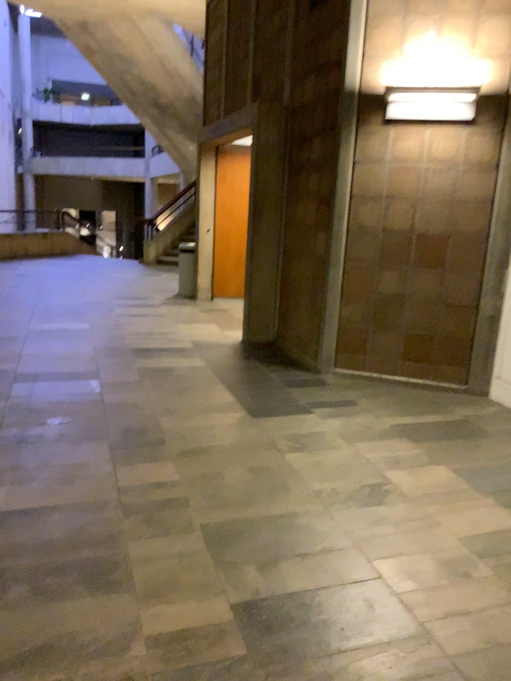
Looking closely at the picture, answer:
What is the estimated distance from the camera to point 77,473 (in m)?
2.84

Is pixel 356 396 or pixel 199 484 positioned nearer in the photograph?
pixel 199 484

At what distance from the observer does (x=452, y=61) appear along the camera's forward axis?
13.2ft

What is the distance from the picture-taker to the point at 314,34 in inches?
181

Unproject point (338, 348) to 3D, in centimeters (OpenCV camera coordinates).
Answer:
(69, 13, 468)

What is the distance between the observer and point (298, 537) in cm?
239

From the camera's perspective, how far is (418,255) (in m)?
4.35

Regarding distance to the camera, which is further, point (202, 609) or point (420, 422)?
point (420, 422)

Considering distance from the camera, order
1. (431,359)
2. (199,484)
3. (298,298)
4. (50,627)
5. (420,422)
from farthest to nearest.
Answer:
(298,298) → (431,359) → (420,422) → (199,484) → (50,627)

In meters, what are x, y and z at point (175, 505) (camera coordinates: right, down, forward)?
(-0.36, 0.79, 2.59)

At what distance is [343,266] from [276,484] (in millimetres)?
2203

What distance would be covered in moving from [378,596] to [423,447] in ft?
4.94

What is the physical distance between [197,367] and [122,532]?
8.10 feet

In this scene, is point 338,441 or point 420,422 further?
point 420,422

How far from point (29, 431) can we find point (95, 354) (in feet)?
5.54

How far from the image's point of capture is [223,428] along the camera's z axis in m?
3.51

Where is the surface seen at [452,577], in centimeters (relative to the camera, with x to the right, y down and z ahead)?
(76, 94, 218)

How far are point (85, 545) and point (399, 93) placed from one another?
366cm

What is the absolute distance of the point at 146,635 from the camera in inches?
71.1

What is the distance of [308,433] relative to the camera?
3.51m

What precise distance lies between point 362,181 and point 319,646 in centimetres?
342

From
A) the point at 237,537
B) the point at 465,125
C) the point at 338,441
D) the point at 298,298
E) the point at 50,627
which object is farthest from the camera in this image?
the point at 298,298

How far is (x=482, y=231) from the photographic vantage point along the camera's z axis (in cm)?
418
